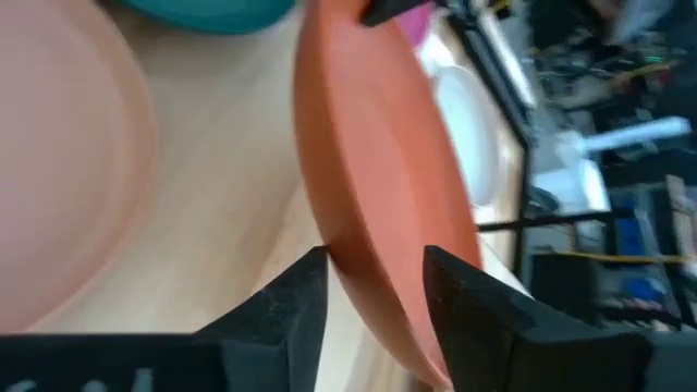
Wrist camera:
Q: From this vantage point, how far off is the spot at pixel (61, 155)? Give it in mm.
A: 165 mm.
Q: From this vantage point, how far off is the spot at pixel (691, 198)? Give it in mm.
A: 3383 mm.
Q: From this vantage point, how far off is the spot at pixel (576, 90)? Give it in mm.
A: 3781 mm.
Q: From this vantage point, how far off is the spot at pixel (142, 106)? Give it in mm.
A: 193 mm.
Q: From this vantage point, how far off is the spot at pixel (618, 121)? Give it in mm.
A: 3750 mm.
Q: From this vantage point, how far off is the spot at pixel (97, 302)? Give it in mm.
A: 168 mm.
